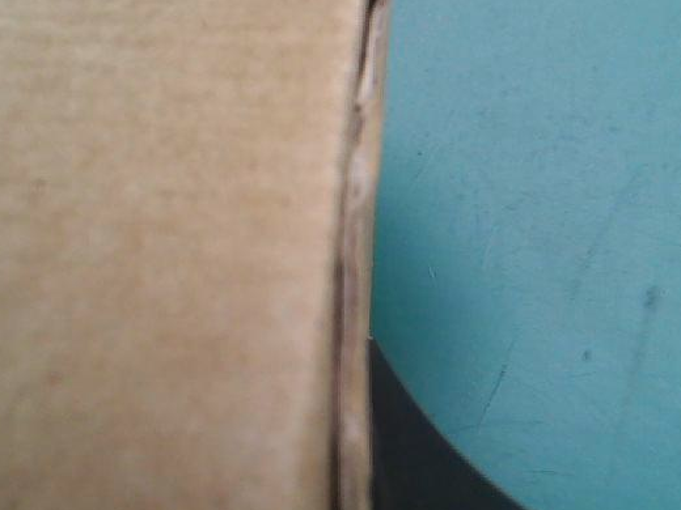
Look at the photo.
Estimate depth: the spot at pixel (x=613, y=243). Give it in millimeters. That's 292 mm.
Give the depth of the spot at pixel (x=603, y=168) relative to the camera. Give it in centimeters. Somewhere near 29.2 cm.
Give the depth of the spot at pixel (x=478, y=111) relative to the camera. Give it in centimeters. Looks like 29.7 cm.
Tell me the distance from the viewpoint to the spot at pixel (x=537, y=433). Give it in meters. Maybe 0.297 m.
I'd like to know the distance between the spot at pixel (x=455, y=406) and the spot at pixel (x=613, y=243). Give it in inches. About 4.0 in, straight-line.
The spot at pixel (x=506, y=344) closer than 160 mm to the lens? no
